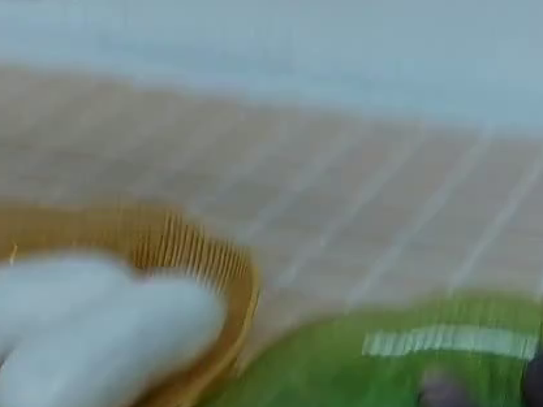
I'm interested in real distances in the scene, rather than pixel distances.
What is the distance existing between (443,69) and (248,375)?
41.4 centimetres

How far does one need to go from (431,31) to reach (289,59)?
128mm

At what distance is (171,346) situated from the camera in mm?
570

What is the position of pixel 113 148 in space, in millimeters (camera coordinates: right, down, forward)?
(-113, -39, 901)

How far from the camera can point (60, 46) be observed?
105.9 centimetres

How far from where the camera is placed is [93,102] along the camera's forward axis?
99.5cm

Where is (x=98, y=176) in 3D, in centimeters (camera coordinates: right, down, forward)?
(-11.9, -1.8, 85.8)

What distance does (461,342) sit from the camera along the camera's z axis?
0.57 m

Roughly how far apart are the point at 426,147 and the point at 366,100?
0.299 ft

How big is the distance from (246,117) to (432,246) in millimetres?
263

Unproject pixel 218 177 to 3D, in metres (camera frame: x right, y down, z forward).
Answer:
(-0.036, -0.018, 0.843)

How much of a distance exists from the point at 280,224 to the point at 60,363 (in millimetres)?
252

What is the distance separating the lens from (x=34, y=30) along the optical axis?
1.07m

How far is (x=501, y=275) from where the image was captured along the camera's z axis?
0.69m

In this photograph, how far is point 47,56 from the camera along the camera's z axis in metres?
1.07

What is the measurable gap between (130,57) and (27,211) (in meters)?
0.35

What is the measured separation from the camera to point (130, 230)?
0.69 m

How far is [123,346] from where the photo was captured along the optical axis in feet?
1.82
